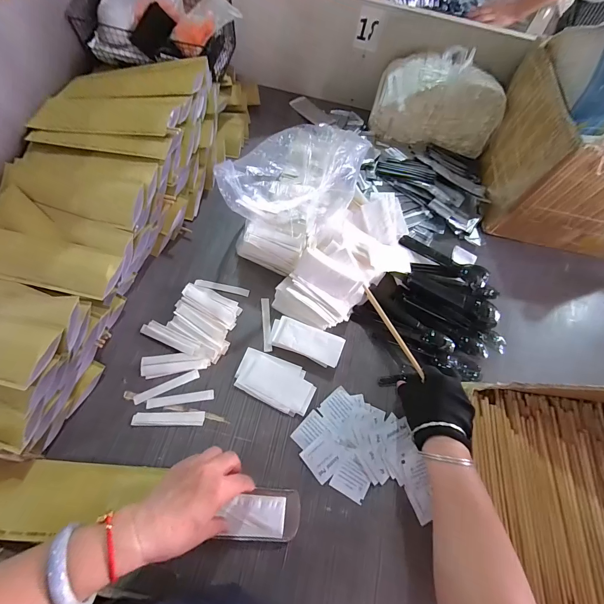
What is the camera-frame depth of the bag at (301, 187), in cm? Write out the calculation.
Opposite edges: (217, 165), (326, 222)
Physical size across the line of sight ≈ 19.4 cm
Size in pixels = √((326 - 217)² + (222 - 165)²) = 123 px
Focal length ≈ 300 px
Depth = focal length × physical size / size in pixels = 300 × 19.4 / 123 = 47.3 cm
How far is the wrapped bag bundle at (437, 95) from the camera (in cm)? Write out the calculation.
Opposite edges: (373, 103), (506, 103)
Physical size across the line of sight ≈ 28.4 cm
Size in pixels = 506 - 373 = 133 px
Depth = focal length × physical size / size in pixels = 300 × 28.4 / 133 = 64.1 cm
